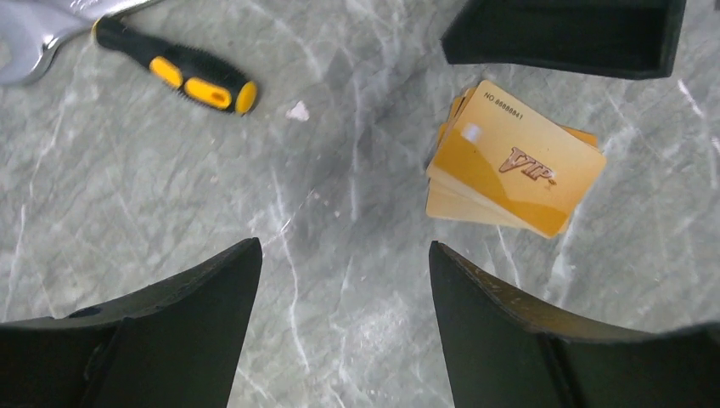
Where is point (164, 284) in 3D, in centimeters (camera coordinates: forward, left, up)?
(9.5, 5.1, -2.0)

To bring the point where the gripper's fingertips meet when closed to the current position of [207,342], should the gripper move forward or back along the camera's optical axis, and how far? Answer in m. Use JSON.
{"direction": "back", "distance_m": 0.050}

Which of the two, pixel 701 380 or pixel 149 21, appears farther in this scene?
pixel 149 21

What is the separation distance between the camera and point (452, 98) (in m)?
0.21

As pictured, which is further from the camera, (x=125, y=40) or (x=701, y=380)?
(x=125, y=40)

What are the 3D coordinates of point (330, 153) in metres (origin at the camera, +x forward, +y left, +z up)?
(0.212, 0.016, 0.030)

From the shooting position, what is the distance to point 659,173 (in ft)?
0.70

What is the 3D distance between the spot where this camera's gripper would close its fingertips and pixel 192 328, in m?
0.07

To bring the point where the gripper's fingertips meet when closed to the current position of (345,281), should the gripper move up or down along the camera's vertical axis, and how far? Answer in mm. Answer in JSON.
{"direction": "down", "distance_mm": 29}

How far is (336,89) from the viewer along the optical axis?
0.674 ft

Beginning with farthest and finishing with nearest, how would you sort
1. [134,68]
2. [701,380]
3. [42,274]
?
[42,274]
[134,68]
[701,380]

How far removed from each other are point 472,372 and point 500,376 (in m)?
0.02

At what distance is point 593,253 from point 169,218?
0.26 m

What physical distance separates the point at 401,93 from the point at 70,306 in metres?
0.24

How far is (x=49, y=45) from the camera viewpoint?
7.66 inches

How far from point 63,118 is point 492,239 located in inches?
10.25

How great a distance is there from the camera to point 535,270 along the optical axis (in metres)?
0.22

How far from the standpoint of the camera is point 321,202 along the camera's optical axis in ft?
0.71

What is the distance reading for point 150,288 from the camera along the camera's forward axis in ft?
0.30

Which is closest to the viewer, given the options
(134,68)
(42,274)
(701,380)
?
(701,380)

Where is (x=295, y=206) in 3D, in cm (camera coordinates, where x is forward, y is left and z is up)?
(21.7, 3.7, 0.0)

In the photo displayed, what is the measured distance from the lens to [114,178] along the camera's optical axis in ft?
0.70

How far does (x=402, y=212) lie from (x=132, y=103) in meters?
0.17

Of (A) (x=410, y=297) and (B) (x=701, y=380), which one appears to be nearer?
(B) (x=701, y=380)

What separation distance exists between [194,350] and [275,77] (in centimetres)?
15.6

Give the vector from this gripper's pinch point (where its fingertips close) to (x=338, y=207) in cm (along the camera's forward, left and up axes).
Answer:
(6.8, 0.6, 1.7)

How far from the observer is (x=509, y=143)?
20.4 cm
